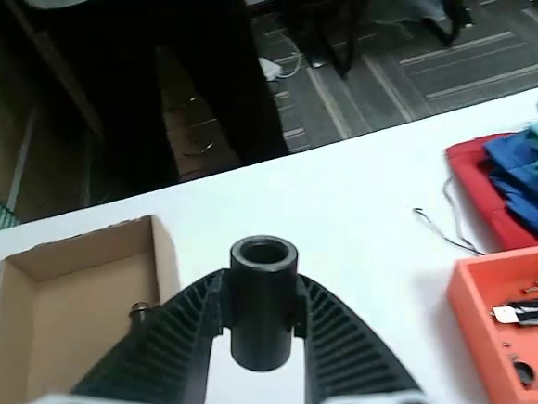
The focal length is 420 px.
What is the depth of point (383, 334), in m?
0.34
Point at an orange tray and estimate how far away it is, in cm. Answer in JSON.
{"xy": [489, 363], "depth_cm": 28.5}
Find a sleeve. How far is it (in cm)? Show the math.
Location: (263, 320)
Endpoints: (260, 371), (266, 236)
Size in the image = sqrt((266 - 260)^2 + (371 - 236)^2) = 135 px
True size: about 4.6 cm
Distance from the camera = focal length * true size / size in the image = 420 * 4.6 / 135 = 14.3 cm
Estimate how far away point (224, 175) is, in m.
0.47
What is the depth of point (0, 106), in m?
1.20
